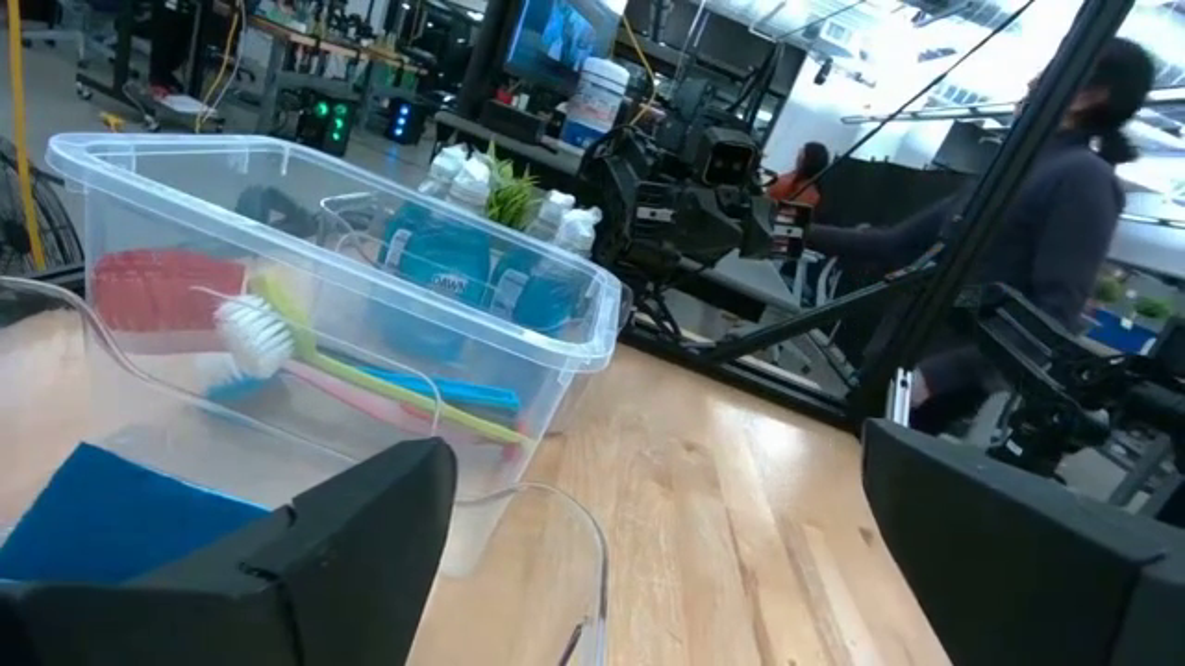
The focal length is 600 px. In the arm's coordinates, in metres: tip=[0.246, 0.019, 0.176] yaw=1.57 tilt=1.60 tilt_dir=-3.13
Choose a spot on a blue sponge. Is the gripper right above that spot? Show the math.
Blue sponge: at (117, 518)
Spot straight below the gripper: below the image
Offset right in the image ≈ -0.143 m
Offset up in the image ≈ 0.084 m
Image right, in the arm's axes = (cos(yaw), sin(yaw)) = (cos(1.57), sin(1.57)) = (0.001, 1.000)
Image up, in the arm's axes = (-sin(yaw), cos(yaw)) = (-1.000, 0.001)
Move = offset right × image right + offset up × image up = -0.143 × (0.001, 1.000) + 0.084 × (-1.000, 0.001) = (-0.084, -0.143) m
Goal = tip + move = (0.246, 0.019) + (-0.084, -0.143) = (0.162, -0.124) m
Distance to move = √((-0.084)² + (-0.143)²) = 0.166 m
Lined up (within 0.02 m)? 0.166 ≥ 0.02, so no
